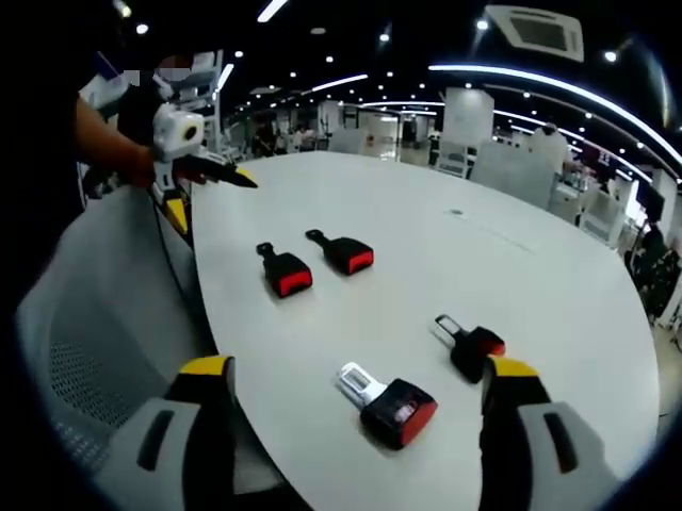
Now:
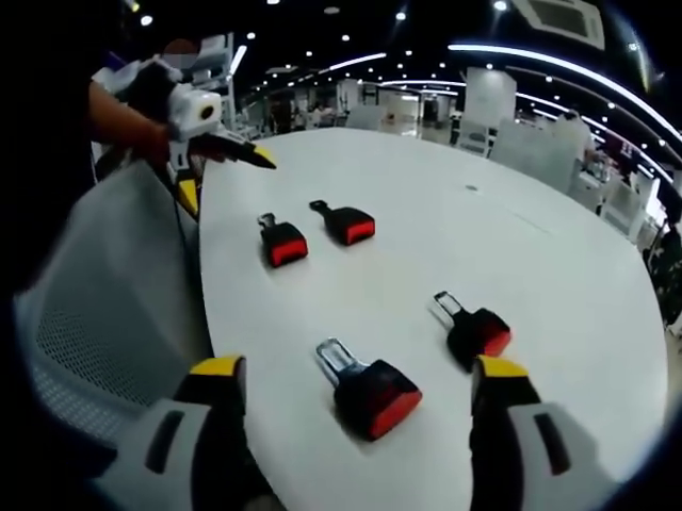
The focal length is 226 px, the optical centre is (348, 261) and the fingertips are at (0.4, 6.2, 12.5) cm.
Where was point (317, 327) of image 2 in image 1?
[332, 355]
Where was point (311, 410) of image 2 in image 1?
[339, 430]
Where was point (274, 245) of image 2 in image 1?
[280, 276]
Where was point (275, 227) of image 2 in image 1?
[276, 257]
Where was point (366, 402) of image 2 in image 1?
[391, 416]
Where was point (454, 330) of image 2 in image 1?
[456, 348]
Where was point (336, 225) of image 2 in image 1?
[336, 255]
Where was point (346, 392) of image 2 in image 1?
[371, 410]
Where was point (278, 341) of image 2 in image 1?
[297, 370]
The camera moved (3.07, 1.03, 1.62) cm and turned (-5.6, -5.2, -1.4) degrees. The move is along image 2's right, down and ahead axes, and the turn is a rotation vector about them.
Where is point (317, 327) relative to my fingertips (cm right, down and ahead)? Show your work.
Same point in image 1: (332, 355)
Lens distortion: small
Corrected for the turn = (332, 355) rotated by (5.6, 5.2, 1.4) degrees = (351, 330)
Parallax in x = 351 - 317 = 34 px
Pixels from centre = 351 - 348 = 3 px
Depth = (focal length * move right - pixels from centre * move ahead) / parallax = (226 * 3.07 - 3 * 1.62) / 34 = (693.82 - 4.86) / 34 = 688.96 / 34 = 20.3 cm
Right of the camera ~ -2.9 cm
Down from the camera ~ 6.2 cm
From the fingertips = (right, down, depth) - fingertips = (-2.9, 6.2, 20.3) - (0.4, 6.2, 12.5) = (-3.3, 0.0, 7.8) cm
Is that point where the fingertips would close? no
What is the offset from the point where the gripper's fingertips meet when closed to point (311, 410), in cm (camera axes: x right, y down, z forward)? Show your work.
Same point in image 1: (339, 430)
Lens distortion: too large to triangulate
Estimated depth ~ 14.2 cm
Right of the camera ~ -2.8 cm
Down from the camera ~ 11.3 cm
From the fingertips = (right, down, depth) - fingertips = (-2.8, 11.3, 14.2) - (0.4, 6.2, 12.5) = (-3.2, 5.1, 1.7) cm
Is that point where the fingertips would close? no
